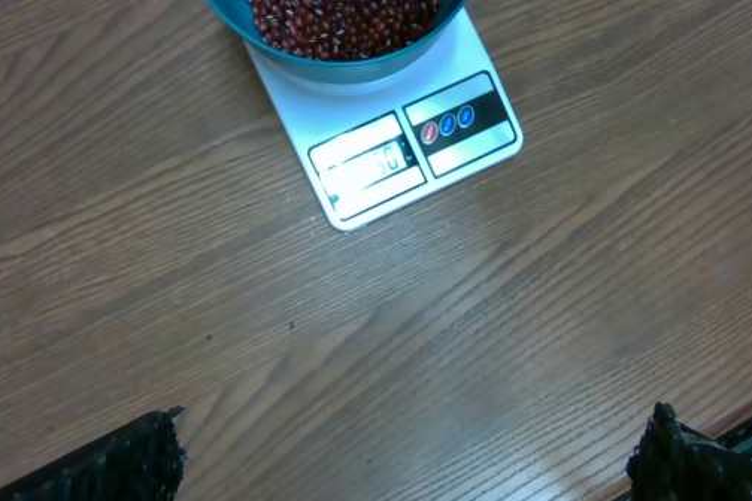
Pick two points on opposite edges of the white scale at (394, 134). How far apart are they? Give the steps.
Physical span ~ 15.0 cm
Opposite edges: (293, 141), (485, 52)
Apparent span = sqrt((485 - 293)**2 + (141 - 52)**2) = 212 px
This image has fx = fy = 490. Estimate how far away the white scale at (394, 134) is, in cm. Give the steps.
Distance from the camera = focal length * physical span / apparent span = 490 * 15.0 / 212 = 34.7 cm
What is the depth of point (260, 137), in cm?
35.2
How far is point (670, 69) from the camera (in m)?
0.38
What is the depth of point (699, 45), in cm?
37.9
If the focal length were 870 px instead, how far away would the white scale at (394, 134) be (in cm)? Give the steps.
Distance from the camera = focal length * physical span / apparent span = 870 * 15.0 / 212 = 61.6 cm
